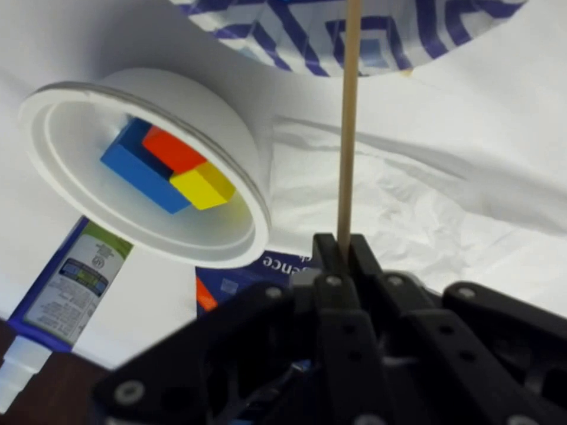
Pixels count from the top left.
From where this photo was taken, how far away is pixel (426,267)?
28.3 centimetres

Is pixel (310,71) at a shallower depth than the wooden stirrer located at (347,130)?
no

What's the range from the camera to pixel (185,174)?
25.7 centimetres

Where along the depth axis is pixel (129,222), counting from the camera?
30.6 centimetres

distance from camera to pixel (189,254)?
30.3 centimetres

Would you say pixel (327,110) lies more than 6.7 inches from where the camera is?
yes

